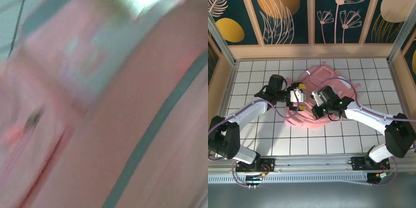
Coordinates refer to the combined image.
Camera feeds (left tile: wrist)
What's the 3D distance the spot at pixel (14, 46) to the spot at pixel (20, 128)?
26.5cm
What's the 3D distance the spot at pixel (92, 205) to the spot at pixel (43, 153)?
8.2cm
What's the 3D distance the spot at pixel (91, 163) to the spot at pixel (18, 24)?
40.0cm
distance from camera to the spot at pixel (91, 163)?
20.8cm
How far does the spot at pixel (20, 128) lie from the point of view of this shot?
29.5cm
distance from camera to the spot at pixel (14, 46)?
52.9cm
